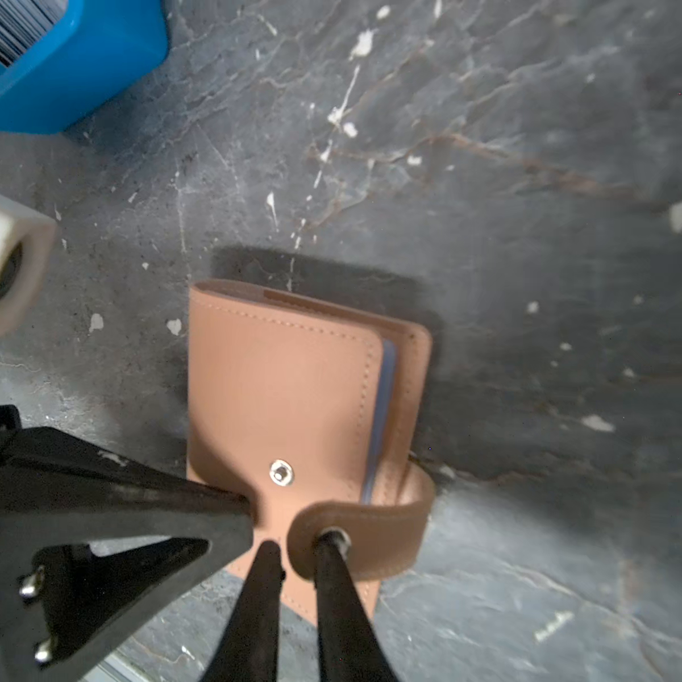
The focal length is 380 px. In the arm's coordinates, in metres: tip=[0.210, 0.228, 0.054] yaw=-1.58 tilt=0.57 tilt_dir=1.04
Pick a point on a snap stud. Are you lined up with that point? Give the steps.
Snap stud: at (280, 472)
Where the gripper would land: (295, 560)
Gap right in the picture: about -0.020 m
Gap up in the picture: about 0.006 m
Picture right, in the arm's axes = (cos(yaw), sin(yaw)) = (cos(-1.58), sin(-1.58)) = (-0.009, -1.000)
Picture up, in the arm's axes = (-sin(yaw), cos(yaw)) = (1.000, -0.009)
Move = gap right * picture right + gap up * picture up = -0.020 * (-0.009, -1.000) + 0.006 * (1.000, -0.009) = (0.006, 0.020) m
Target = tip + move = (0.210, 0.228) + (0.006, 0.020) = (0.216, 0.248) m
Length of the move = sqrt(0.006^2 + 0.020^2) = 0.021 m
Lined up (within 0.02 m)? 0.021 >= 0.02, so no
